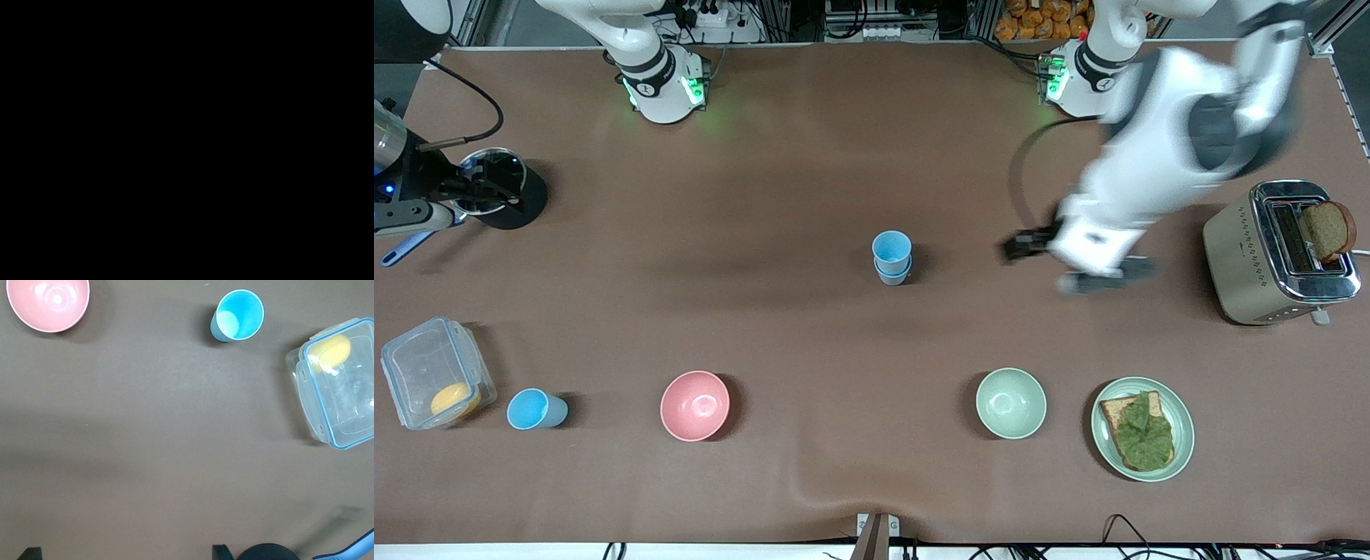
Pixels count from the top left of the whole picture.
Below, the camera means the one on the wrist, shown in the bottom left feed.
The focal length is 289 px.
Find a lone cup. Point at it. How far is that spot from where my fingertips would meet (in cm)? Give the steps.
Where the fingertips would meet: pixel (128, 549), depth ≈ 16.4 cm
Lone cup: pixel (236, 316), depth ≈ 51.8 cm
Forward = object depth - fingertip depth = 51.8 - 16.4 = 35.4 cm
Right of the fingertips ≈ 17.3 cm
Down from the fingertips ≈ -29.3 cm
Straight-line distance = √(forward² + right² + down²) = √(35.4² + 17.3² + (-29.3)²) = 49.1 cm
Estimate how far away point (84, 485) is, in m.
0.581
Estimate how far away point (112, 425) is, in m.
0.559
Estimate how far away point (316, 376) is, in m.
0.500
